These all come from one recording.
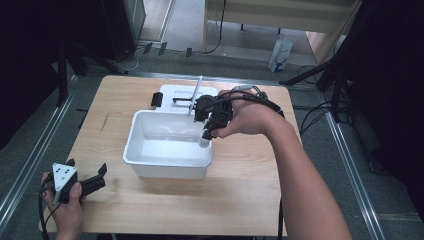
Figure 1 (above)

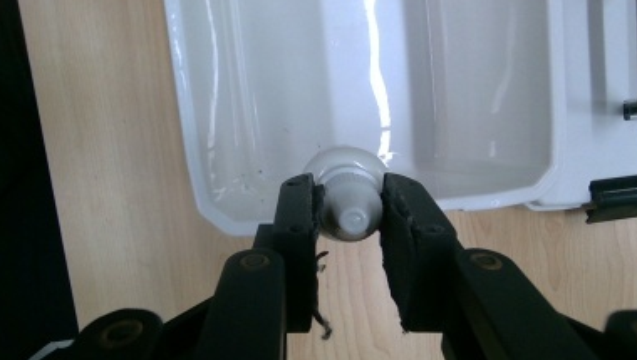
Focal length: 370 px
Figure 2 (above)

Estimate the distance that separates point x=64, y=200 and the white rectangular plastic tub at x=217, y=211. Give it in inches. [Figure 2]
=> 7.6
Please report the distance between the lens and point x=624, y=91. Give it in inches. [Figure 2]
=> 10.6
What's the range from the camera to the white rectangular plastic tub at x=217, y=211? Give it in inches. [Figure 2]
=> 6.7
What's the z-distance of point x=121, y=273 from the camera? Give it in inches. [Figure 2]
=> 11.5
